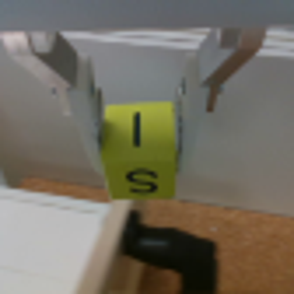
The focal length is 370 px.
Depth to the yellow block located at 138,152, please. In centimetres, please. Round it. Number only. 20
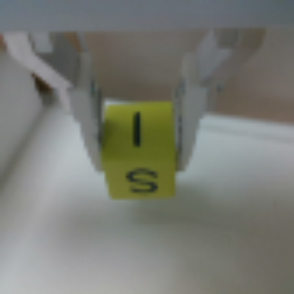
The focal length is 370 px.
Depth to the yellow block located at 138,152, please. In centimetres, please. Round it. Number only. 19
